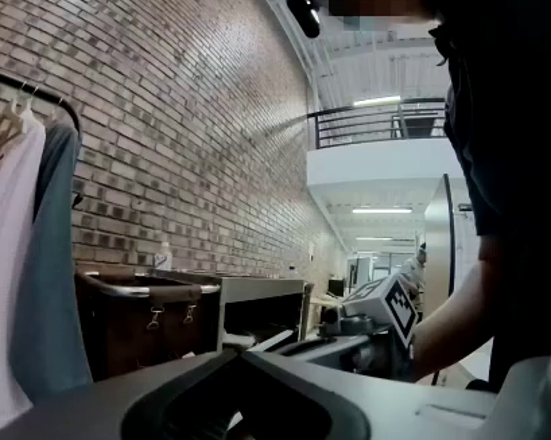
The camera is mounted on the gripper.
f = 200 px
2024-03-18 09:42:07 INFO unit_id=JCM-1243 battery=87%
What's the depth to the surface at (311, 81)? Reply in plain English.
4.30 metres or so.
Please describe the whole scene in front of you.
You are in a tall indoor space with a brick wall on the left and a white balcony with a dark railing further back. Clothes hang from a rack at the left edge, next to a dark brown bin and a low grey cabinet. On the right, a person in dark clothing stands close by, with an arm reaching towards a device that has a black-and-white marker on it.
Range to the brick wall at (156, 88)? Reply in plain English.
Approximately 0.88 metres.
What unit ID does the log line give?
JCM-1243
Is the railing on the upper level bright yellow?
No, it's dark, nearly black.
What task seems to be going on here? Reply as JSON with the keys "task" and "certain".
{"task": "a person seems to be handling or setting up a device with a black-and-white marker, near a rack of clothes", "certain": false}
